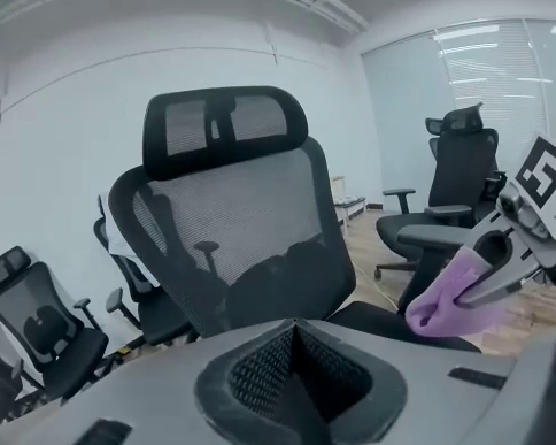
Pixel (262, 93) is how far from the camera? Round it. Maybe 36cm.
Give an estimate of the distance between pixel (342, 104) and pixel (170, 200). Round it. approx 253cm
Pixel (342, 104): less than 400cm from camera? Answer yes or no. yes
